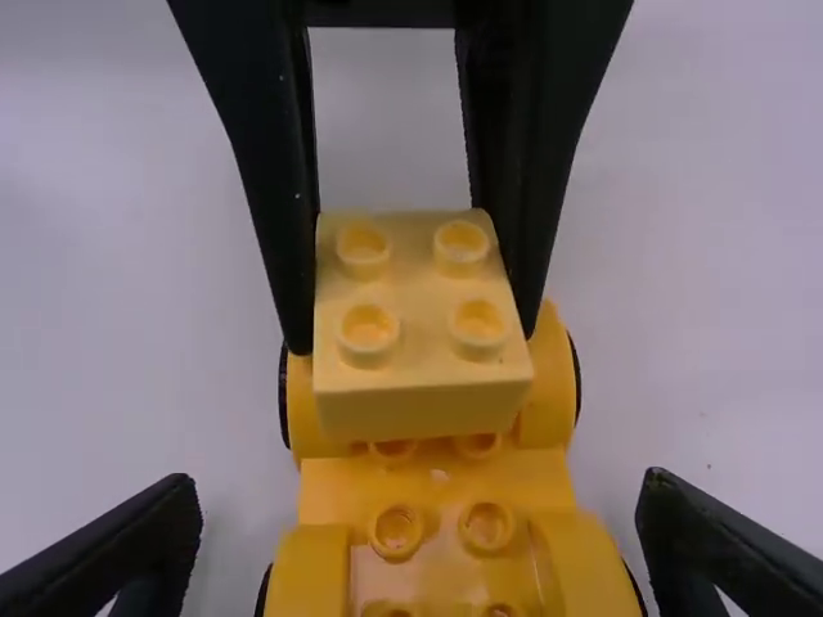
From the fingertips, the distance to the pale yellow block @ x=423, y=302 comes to 3.9 cm.
